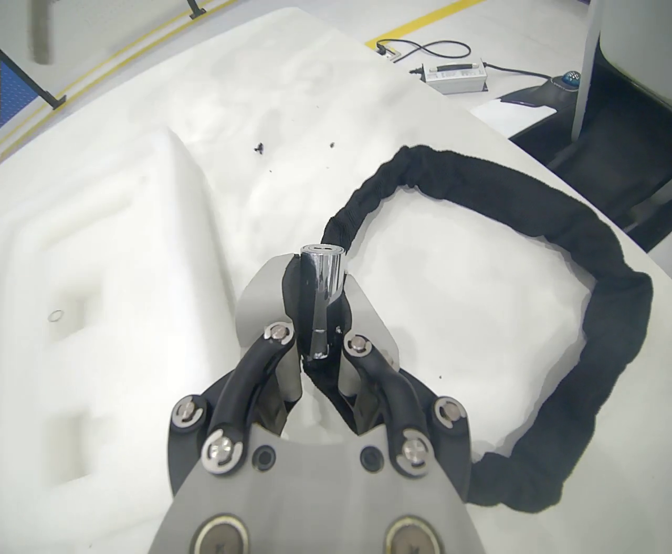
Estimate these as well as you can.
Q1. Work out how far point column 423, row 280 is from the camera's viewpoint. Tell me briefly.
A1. Somewhere near 6.6 in.

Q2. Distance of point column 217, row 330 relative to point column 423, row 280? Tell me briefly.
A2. Just about 5.4 in.

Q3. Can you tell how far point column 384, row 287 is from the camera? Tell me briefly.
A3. I'd estimate 6.7 in.

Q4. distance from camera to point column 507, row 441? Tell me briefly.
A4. The camera is 4.9 in from point column 507, row 441.

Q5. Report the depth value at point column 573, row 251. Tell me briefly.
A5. Maybe 5.7 in.

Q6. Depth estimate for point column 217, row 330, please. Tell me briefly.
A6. The depth is 6.0 in.

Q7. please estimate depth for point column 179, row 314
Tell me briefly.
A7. Point column 179, row 314 sits about 5.9 in away.

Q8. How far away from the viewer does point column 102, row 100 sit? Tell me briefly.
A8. Around 14.2 in.

